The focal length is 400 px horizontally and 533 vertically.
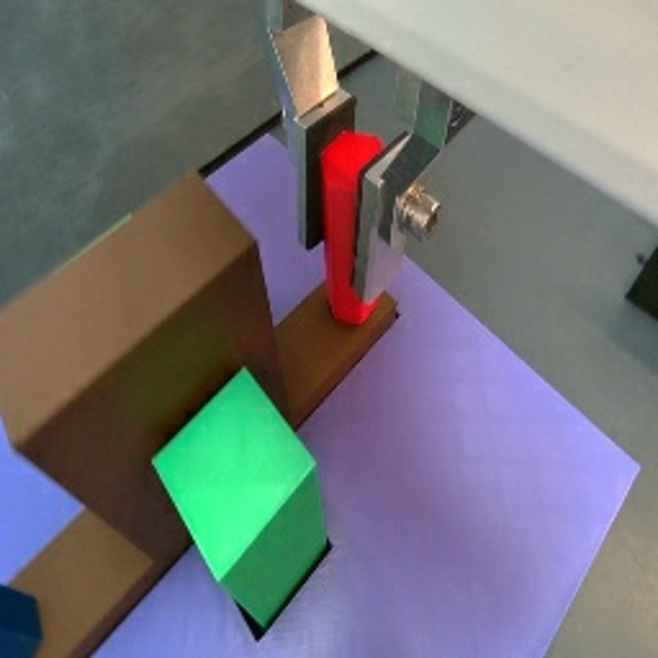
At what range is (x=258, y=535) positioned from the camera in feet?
0.303

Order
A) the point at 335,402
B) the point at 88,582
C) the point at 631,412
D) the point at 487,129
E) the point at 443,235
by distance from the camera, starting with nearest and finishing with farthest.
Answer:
the point at 88,582, the point at 335,402, the point at 631,412, the point at 443,235, the point at 487,129

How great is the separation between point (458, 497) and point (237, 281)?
0.100 metres

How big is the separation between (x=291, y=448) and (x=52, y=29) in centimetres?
30.2

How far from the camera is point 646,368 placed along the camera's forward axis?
224 millimetres

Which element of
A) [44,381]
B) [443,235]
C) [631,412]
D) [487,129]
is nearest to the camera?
[44,381]

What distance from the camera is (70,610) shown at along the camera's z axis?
0.416 ft

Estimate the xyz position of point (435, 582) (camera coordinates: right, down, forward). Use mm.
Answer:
(38, 63, 134)

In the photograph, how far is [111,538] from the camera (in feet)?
0.449

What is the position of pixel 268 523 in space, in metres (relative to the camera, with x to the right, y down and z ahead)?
(-0.012, 0.033, 0.094)

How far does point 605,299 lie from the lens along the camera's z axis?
9.73 inches

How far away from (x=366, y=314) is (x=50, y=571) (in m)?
0.132

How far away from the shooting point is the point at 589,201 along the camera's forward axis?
0.286 meters

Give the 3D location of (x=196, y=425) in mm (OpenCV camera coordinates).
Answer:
(-32, 18, 104)

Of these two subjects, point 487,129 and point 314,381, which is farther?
point 487,129

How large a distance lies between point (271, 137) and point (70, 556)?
0.644 ft

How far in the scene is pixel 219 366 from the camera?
4.39 inches

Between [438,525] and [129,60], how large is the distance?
1.022 ft

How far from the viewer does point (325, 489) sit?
0.151m

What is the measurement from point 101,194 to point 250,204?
0.450 ft

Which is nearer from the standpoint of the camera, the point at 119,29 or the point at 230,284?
the point at 230,284

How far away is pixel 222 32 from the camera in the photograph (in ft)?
1.060
